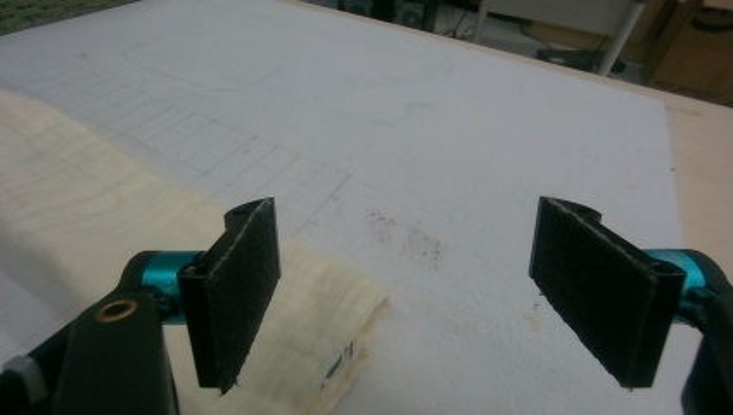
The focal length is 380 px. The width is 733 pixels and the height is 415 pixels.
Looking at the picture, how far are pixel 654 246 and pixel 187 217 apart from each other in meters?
0.26

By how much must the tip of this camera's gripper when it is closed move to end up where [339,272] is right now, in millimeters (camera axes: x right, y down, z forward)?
(-20, 22, 51)

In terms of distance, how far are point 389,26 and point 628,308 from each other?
1.485 feet

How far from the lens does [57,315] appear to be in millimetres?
163

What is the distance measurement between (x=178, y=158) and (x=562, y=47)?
252.9cm

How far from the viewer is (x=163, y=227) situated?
7.00 inches

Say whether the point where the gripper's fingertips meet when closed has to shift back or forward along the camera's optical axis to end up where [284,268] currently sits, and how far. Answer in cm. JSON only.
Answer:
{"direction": "forward", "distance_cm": 5.5}

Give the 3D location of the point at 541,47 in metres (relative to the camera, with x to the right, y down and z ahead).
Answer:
(1.057, -0.957, 2.243)

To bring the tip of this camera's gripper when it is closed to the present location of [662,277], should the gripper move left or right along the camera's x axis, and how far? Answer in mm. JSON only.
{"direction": "right", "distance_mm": 43}

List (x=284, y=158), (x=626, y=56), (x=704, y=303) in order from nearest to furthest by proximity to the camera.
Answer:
(x=704, y=303), (x=284, y=158), (x=626, y=56)

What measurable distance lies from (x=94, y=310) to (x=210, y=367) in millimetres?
23

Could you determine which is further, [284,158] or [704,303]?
[284,158]

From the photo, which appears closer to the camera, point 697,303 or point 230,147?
point 697,303

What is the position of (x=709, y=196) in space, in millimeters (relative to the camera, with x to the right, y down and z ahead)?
(238, -7, 258)

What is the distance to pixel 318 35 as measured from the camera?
1.361ft

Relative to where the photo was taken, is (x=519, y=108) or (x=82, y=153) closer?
(x=82, y=153)

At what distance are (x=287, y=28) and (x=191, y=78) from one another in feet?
0.49

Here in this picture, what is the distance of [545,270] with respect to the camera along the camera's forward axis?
9.9cm

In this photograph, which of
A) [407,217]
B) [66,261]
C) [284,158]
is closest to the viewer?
[66,261]

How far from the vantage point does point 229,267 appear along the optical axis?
0.08m

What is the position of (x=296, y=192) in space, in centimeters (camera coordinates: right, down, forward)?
(-4.2, -0.9, 23.0)

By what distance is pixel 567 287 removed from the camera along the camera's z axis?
88mm

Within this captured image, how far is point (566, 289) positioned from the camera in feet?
0.29

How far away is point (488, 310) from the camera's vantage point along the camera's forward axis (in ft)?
0.59

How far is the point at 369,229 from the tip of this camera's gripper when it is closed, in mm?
101

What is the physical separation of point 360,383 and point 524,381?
69 mm

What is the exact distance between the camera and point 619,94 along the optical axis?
1.184 ft
